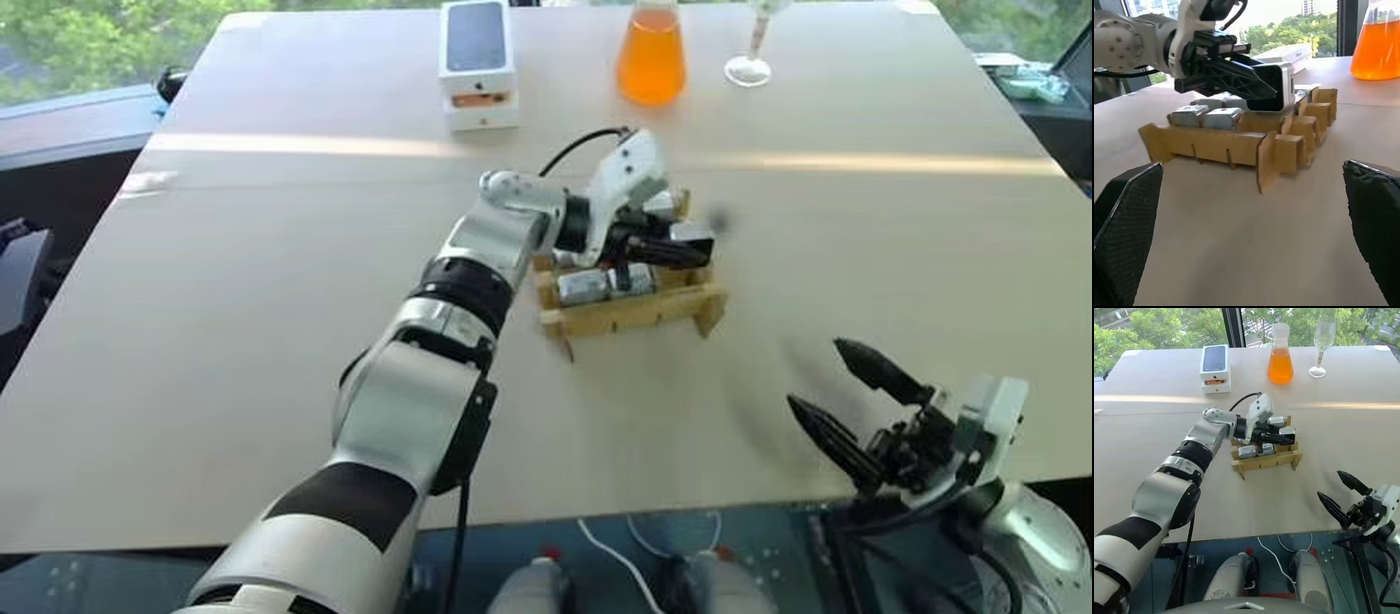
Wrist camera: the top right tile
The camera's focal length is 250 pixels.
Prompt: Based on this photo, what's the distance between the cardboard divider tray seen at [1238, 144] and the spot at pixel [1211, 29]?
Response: 0.120 m

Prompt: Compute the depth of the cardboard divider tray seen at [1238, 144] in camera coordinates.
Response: 0.239 m

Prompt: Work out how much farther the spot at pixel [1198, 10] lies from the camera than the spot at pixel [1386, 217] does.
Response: 0.159 m

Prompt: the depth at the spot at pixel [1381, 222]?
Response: 0.074 m

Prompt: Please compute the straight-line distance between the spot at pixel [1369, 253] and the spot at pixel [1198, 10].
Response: 0.238 m

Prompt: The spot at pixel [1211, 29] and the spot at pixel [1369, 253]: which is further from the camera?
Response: the spot at pixel [1211, 29]

